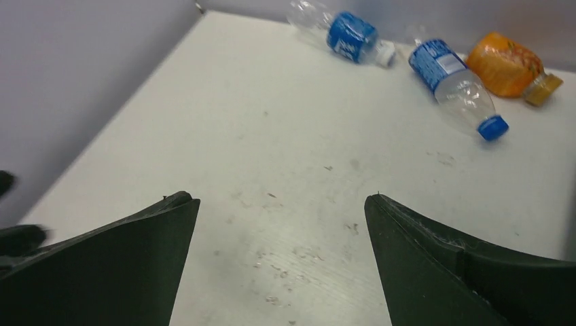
- If you stuck a marker halfway between the white cap seen at <386, 50> and the orange bottle seen at <505, 64>, which side of the marker would the orange bottle seen at <505, 64> be on, right or left?
- Right.
- Starting from the centre of the picture, which direction leads away from the white cap seen at <386, 50>, left or right?
- Left.
- Suppose the picture is rotated 360 degrees. Which side of the gripper would the blue-labelled bottle seen at <341, 30> then be on, left or right?
- Right.
- To group a napkin with the orange bottle seen at <505, 64>, which side of the photo, right or left, should it be placed on?
- Right.
